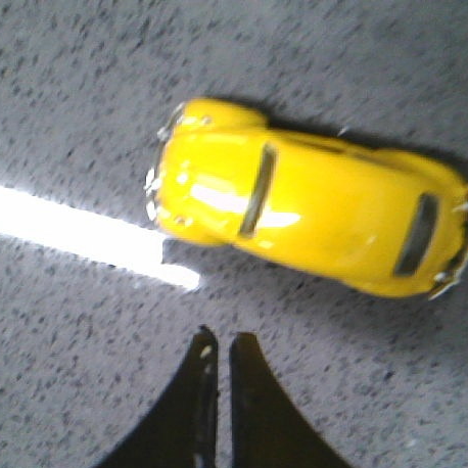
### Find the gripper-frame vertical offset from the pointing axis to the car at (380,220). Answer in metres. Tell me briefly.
Move the gripper 0.022 metres up.

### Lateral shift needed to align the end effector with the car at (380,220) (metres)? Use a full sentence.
Seen from the wrist camera, the car at (380,220) is offset from the fingertips by 0.049 metres to the right.

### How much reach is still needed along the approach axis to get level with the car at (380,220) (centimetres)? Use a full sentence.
The fingertips would draw even with the car at (380,220) after a forward move of 4.5 centimetres.

